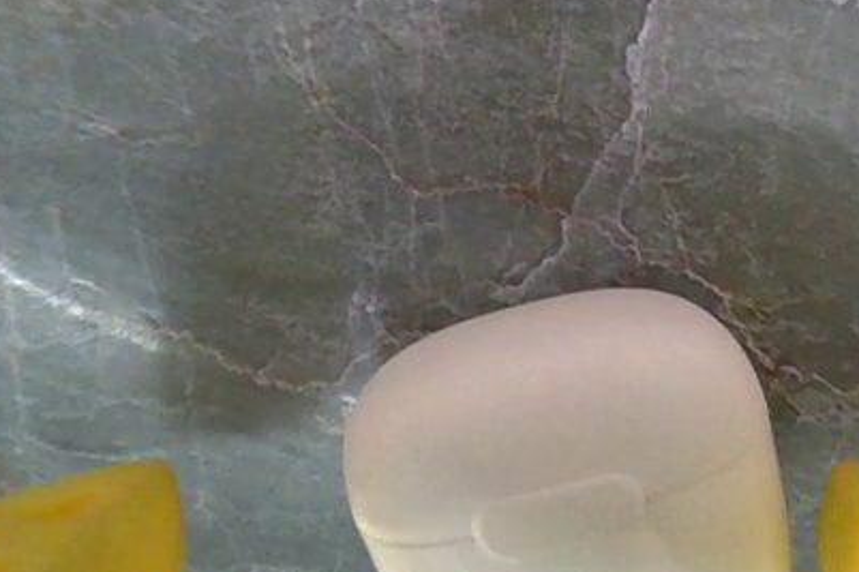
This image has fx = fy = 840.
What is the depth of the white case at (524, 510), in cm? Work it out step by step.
True span ≈ 4.4 cm
Endpoints: (369, 546), (774, 453)
Span in pixels = √((774 − 369)² + (546 − 453)²) = 416 px
Depth = focal length × true span / span in pixels = 840 × 4.4 / 416 = 8.9 cm
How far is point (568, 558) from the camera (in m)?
0.086
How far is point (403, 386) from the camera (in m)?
0.088
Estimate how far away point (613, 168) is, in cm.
9.3
